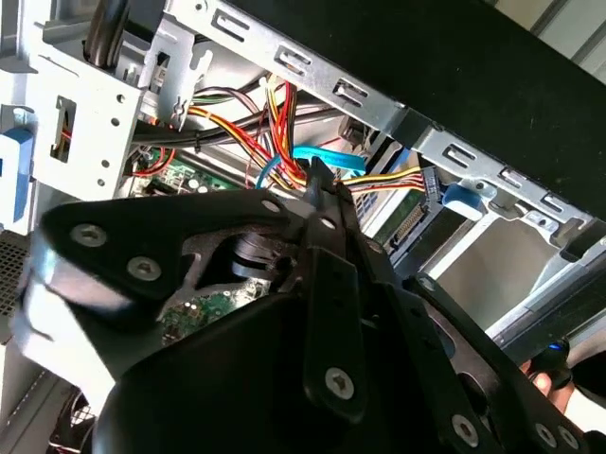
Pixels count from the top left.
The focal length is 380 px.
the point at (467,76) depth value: 11.7 centimetres
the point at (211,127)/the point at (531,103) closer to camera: The point at (531,103)
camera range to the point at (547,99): 12.0 centimetres
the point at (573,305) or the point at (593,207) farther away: The point at (573,305)
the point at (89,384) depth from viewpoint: 6.7 centimetres
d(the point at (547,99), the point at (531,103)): 0.5 centimetres
